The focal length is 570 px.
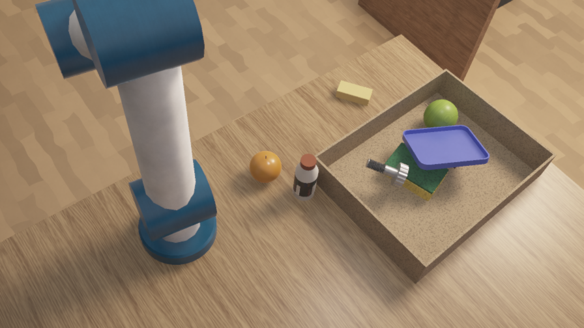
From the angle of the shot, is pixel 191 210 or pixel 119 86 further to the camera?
pixel 191 210

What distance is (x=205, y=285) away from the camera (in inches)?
40.37

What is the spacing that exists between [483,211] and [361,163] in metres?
0.27

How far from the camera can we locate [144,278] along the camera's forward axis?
102.5cm

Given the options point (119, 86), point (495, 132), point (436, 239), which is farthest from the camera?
point (495, 132)

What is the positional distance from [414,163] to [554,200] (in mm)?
307

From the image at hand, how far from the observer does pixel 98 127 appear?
2268mm

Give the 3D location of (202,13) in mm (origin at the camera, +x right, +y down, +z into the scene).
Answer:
(-424, -711, 2689)

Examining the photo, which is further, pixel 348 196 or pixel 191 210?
pixel 348 196

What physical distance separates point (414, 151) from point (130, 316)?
2.030ft

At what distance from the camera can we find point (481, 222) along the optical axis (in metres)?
1.09

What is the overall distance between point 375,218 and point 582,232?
445 millimetres

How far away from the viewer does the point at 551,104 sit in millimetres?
2513

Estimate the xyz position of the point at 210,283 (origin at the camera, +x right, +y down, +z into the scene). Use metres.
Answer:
(-0.147, 0.217, 1.028)

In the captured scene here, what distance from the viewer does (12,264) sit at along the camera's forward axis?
3.354 feet

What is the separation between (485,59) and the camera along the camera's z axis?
2.65m

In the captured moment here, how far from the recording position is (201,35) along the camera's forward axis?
650mm

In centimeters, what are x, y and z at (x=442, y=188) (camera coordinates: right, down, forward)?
(31.2, 5.1, 117.9)

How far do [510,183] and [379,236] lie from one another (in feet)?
1.11

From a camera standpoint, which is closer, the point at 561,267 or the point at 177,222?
the point at 177,222

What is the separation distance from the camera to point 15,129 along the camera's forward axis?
7.331 ft

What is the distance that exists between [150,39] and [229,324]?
55.5 centimetres

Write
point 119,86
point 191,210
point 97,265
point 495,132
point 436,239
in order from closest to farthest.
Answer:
point 119,86
point 191,210
point 97,265
point 436,239
point 495,132
